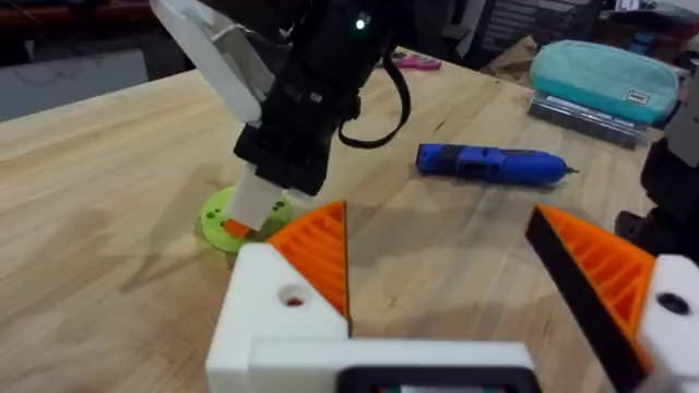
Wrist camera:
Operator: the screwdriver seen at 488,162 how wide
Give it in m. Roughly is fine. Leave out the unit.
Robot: 0.05
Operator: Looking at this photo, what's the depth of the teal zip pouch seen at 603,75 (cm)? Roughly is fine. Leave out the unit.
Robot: 70
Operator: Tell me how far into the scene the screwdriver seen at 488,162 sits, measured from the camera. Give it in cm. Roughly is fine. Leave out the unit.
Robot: 52
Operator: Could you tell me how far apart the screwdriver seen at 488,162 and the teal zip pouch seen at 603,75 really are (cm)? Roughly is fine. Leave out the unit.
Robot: 37
